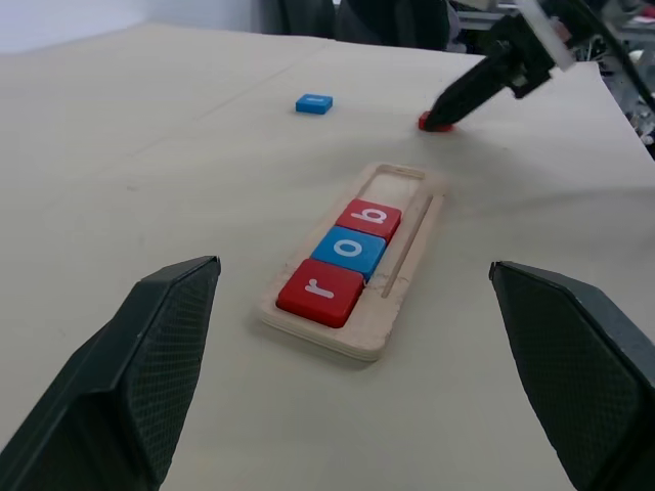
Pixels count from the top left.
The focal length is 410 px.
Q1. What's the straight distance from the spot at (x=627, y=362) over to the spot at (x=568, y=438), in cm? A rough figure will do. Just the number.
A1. 2

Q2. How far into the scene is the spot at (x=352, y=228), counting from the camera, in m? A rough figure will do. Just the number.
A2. 0.23

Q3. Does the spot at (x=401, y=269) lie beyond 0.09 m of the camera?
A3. Yes

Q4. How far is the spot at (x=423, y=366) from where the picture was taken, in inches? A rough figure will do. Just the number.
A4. 7

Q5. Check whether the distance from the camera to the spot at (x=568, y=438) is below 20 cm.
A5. Yes

